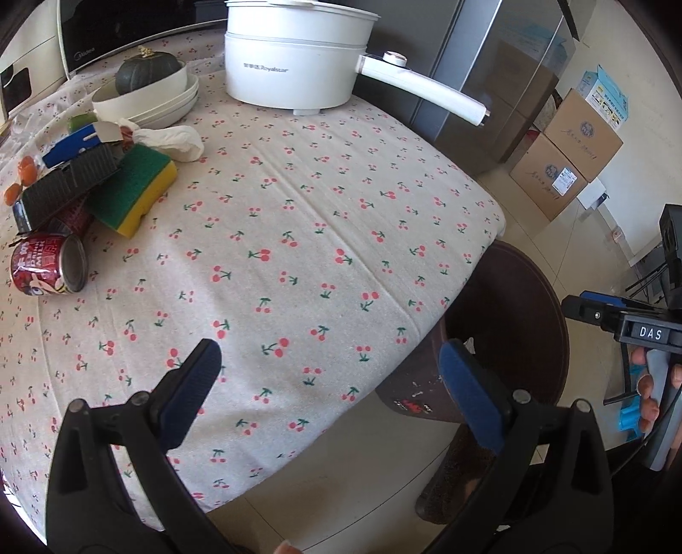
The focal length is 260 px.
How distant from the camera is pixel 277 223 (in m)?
0.223

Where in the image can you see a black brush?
[64, 183]

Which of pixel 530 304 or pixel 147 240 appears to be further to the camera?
pixel 530 304

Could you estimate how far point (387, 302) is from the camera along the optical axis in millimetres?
200

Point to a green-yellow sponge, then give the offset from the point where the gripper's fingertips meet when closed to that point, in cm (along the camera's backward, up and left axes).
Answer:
(131, 191), offset (-4.9, 10.3, 17.8)

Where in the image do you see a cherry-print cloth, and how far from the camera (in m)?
(298, 212), 0.233 m

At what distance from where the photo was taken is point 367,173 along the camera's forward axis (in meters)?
0.285

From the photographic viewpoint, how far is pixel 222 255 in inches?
7.70

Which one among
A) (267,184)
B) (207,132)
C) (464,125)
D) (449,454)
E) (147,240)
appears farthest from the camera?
(464,125)

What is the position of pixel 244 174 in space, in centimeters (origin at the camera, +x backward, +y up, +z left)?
(-24.9, 9.7, 8.9)

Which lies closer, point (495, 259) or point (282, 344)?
point (282, 344)

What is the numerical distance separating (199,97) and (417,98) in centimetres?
41.8

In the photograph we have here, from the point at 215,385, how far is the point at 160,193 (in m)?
0.187

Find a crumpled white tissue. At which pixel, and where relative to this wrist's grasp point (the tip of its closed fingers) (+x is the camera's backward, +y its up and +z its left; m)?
(170,141), offset (-0.074, 0.162, 0.159)

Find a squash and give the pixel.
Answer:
(148,72)

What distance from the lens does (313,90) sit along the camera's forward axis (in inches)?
11.97

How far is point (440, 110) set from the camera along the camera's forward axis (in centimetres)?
40.8

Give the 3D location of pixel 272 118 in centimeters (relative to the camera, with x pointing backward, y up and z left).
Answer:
(-32.1, 21.1, 8.1)

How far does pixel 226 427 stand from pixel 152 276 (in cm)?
13.3

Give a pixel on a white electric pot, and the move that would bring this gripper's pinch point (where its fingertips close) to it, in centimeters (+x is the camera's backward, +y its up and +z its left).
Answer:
[298, 56], offset (-11.9, 30.3, 4.0)

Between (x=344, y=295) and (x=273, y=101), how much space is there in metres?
0.291

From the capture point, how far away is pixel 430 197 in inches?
11.16

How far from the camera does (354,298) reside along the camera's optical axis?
195 millimetres
